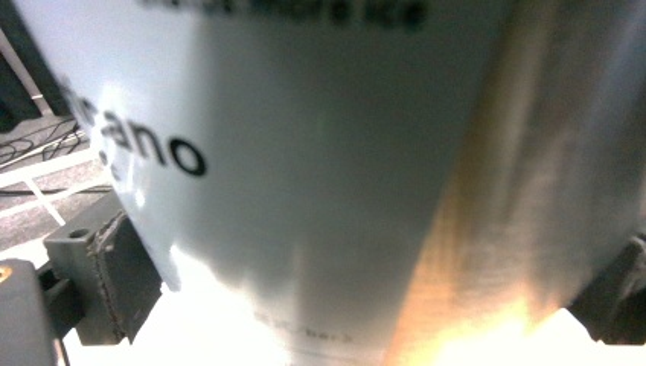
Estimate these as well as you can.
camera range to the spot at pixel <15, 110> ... 161.3 centimeters
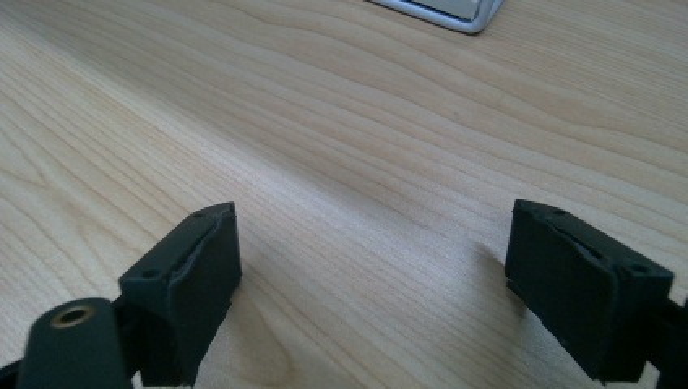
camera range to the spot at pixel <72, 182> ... 11.9 centimeters
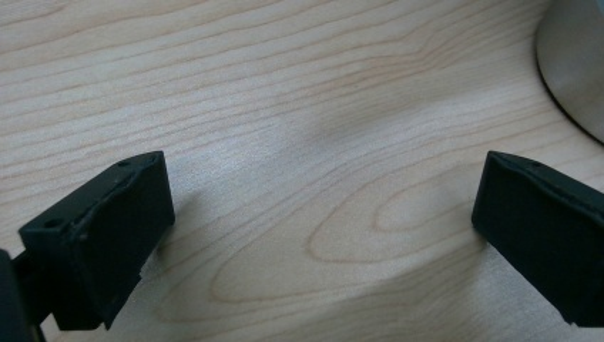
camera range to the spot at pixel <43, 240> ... 5.0 centimeters
